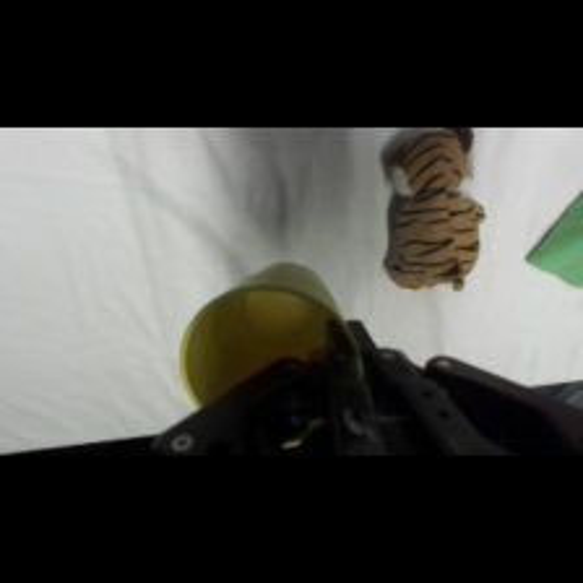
(1) Give a pixel on the tiger, and its distance along the optical axis in cm.
Solution: (433, 214), 26.1 cm
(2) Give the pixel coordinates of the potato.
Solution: I'd need a view that shows the potato, and this one doesn't.
